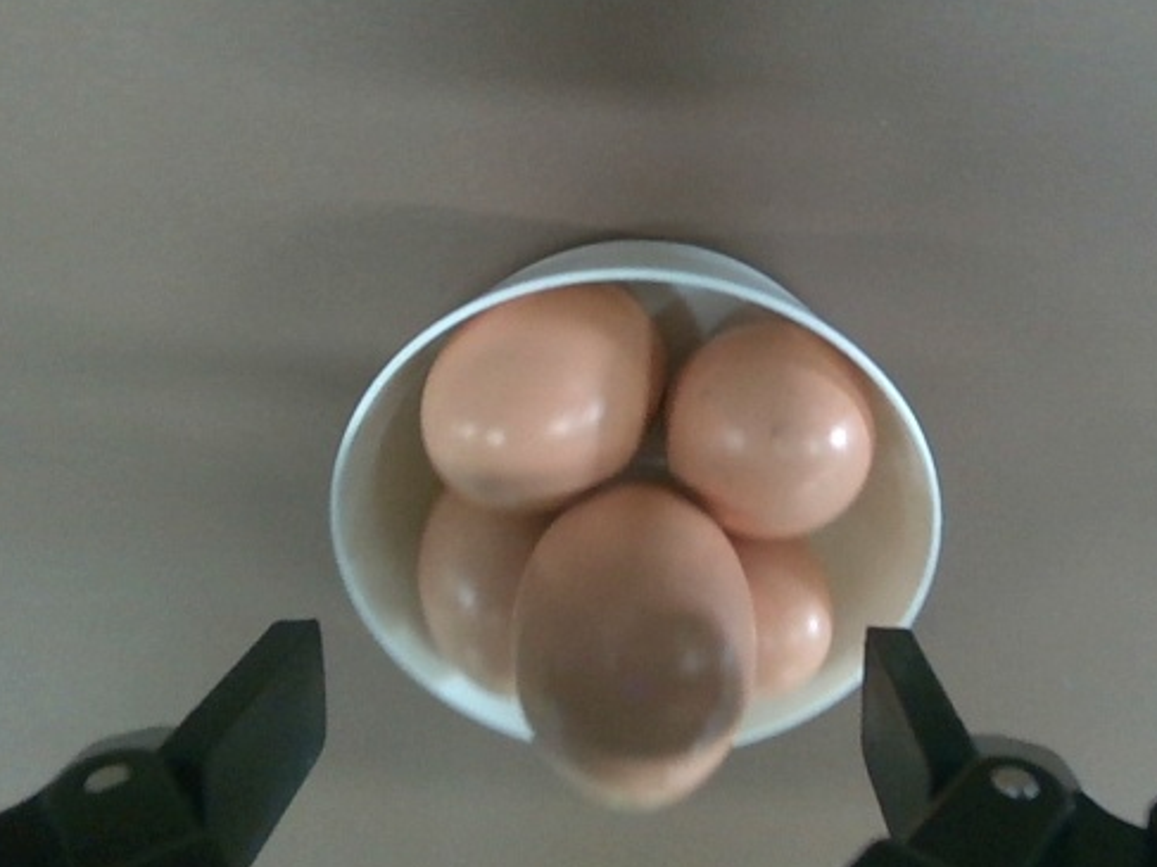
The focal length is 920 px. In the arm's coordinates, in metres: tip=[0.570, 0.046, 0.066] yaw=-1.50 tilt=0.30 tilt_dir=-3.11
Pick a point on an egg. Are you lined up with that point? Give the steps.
Egg: at (635, 606)
Where the gripper would land: (603, 649)
Error right in the image ≈ 0.006 m
Error up in the image ≈ 0.015 m
Image right, in the arm's axes = (cos(yaw), sin(yaw)) = (cos(-1.50), sin(-1.50)) = (0.071, -0.997)
Image up, in the arm's axes = (-sin(yaw), cos(yaw)) = (0.997, 0.071)
Move = error right × image right + error up × image up = 0.006 × (0.071, -0.997) + 0.015 × (0.997, 0.071) = (0.015, -0.005) m
New position = tip + move = (0.570, 0.046) + (0.015, -0.005) = (0.585, 0.041) m
Length of the move = √(0.015² + (-0.005)²) = 0.016 m
Lined up (within 0.02 m)? 0.016 < 0.02, so yes
